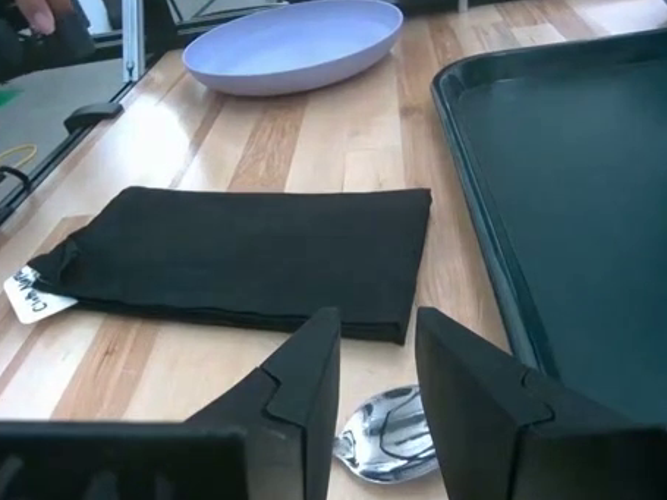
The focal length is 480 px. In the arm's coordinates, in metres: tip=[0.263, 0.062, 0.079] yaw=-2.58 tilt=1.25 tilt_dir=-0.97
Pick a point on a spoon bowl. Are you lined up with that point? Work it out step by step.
Spoon bowl: pixel (383, 428)
Where the gripper would land if lowered vertically: below the image
Offset right in the image: about -0.002 m
Offset up in the image: about 0.029 m
Image right, in the arm's axes = (cos(yaw), sin(yaw)) = (cos(-2.58), sin(-2.58)) = (-0.846, -0.533)
Image up, in the arm's axes = (-sin(yaw), cos(yaw)) = (0.533, -0.846)
Move = offset right * image right + offset up * image up = -0.002 * (-0.846, -0.533) + 0.029 * (0.533, -0.846) = (0.017, -0.023) m
New position = tip + move = (0.263, 0.062) + (0.017, -0.023) = (0.280, 0.039) m
Distance to move = sqrt(0.017^2 + (-0.023)^2) = 0.029 m
Lined up (within 0.02 m)? 0.029 >= 0.02, so no
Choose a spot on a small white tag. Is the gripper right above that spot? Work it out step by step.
Small white tag: pixel (31, 293)
Where the gripper would land if lowered vertically: below the image
Offset right in the image: about -0.201 m
Offset up in the image: about 0.123 m
Image right, in the arm's axes = (cos(yaw), sin(yaw)) = (cos(-2.58), sin(-2.58)) = (-0.846, -0.533)
Image up, in the arm's axes = (-sin(yaw), cos(yaw)) = (0.533, -0.846)
Move = offset right * image right + offset up * image up = -0.201 * (-0.846, -0.533) + 0.123 * (0.533, -0.846) = (0.236, 0.003) m
New position = tip + move = (0.263, 0.062) + (0.236, 0.003) = (0.499, 0.065) m
Distance to move = sqrt(0.236^2 + 0.003^2) = 0.236 m
Lined up (within 0.02 m)? 0.236 >= 0.02, so no
